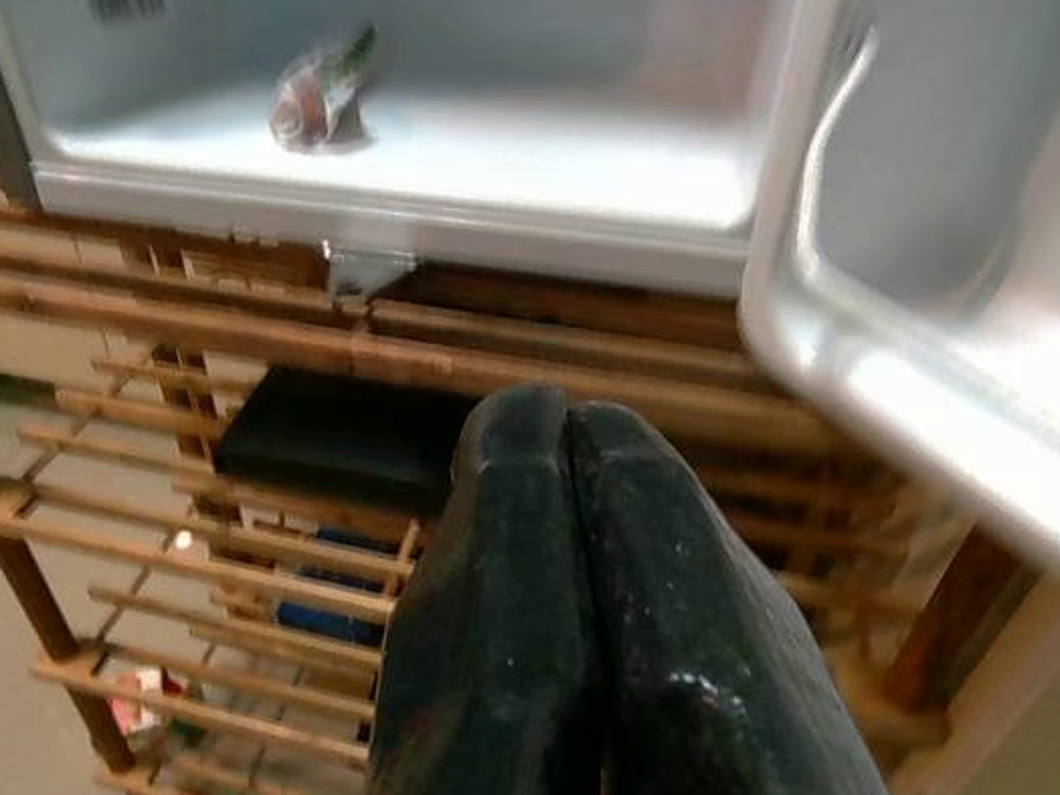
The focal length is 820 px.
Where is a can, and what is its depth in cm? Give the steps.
Pixel: (320, 85)
Endpoints: (278, 84), (363, 91)
Size in the image = √((363 − 278)² + (91 − 84)²) = 85 px
True size ≈ 4.8 cm
Distance = focal length × true size / size in the image = 820 × 4.8 / 85 = 46.3 cm
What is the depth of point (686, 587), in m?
0.06
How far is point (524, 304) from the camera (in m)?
0.34
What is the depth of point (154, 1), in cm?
44.1
